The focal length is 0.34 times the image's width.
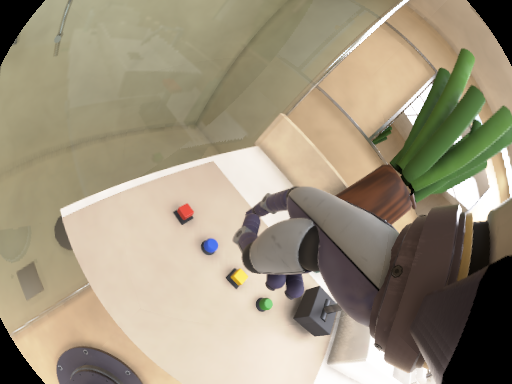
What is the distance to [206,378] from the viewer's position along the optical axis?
144 mm

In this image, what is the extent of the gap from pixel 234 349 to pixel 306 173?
608 millimetres

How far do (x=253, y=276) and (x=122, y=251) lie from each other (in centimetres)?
25.5

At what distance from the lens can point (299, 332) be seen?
0.963 ft

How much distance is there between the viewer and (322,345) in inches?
11.60

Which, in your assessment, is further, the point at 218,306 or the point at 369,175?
the point at 369,175

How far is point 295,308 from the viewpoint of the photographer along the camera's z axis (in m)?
0.334

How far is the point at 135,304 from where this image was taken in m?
0.168

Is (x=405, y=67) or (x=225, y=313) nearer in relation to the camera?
(x=225, y=313)

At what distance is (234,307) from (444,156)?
2.050 ft

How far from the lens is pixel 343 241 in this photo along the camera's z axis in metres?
0.059

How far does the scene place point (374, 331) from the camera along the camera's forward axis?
3.6 cm

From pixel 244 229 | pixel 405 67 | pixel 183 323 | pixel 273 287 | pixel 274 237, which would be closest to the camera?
pixel 274 237

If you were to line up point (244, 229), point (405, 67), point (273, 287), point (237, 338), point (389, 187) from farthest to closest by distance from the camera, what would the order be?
point (405, 67)
point (389, 187)
point (237, 338)
point (244, 229)
point (273, 287)

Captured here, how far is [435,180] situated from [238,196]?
57.0 centimetres

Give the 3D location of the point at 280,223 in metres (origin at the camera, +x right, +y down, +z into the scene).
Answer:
(0.014, 0.018, 0.095)

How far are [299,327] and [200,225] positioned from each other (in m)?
0.327

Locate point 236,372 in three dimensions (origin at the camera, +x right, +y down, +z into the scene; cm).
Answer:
(-3.3, 30.6, 17.4)

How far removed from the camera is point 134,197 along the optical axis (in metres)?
0.265

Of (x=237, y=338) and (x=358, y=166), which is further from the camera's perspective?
(x=358, y=166)

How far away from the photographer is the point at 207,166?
1.448 ft

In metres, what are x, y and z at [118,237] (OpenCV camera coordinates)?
(-0.222, 0.073, 0.208)

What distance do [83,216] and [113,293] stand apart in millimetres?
134
